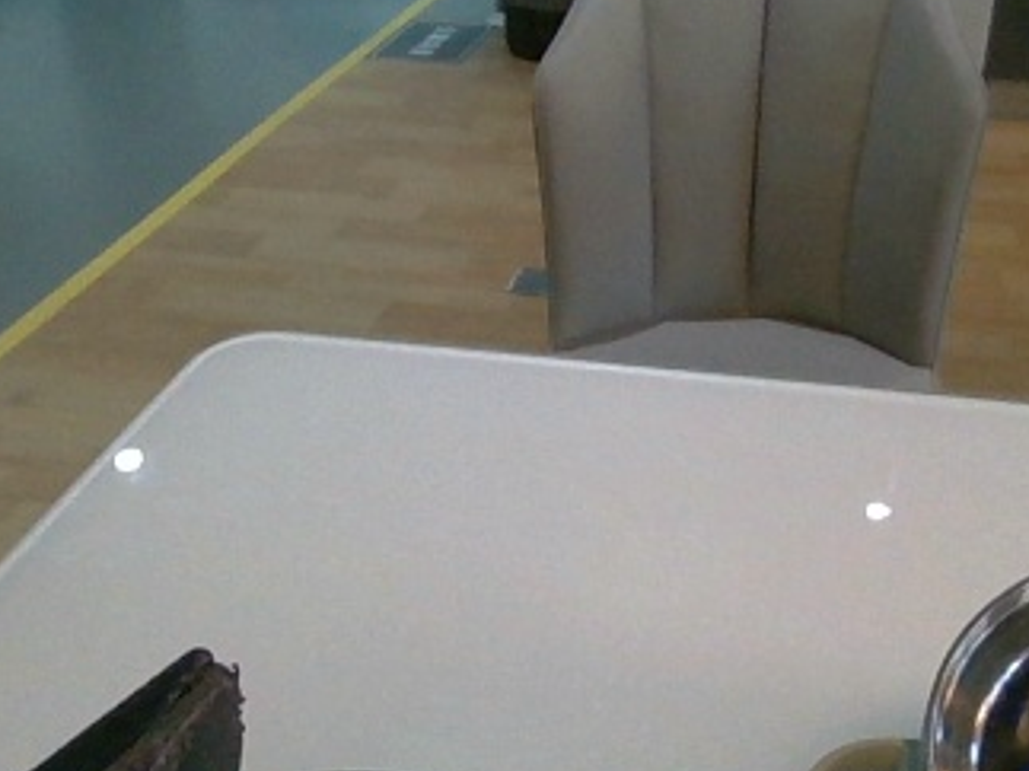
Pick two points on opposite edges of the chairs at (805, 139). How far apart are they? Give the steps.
True size: about 46.0 cm
Edges: (538, 110), (975, 158)
Apparent size = sqrt((975 - 538)^2 + (158 - 110)^2) = 440 px
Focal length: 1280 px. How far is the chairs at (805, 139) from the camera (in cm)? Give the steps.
Distance = focal length * true size / apparent size = 1280 * 46.0 / 440 = 133.8 cm
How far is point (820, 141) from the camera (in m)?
1.422
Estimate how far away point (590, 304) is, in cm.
148.1
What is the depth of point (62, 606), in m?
0.645
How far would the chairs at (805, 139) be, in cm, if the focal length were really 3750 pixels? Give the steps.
Distance = focal length * true size / apparent size = 3750 * 46.0 / 440 = 392.0 cm
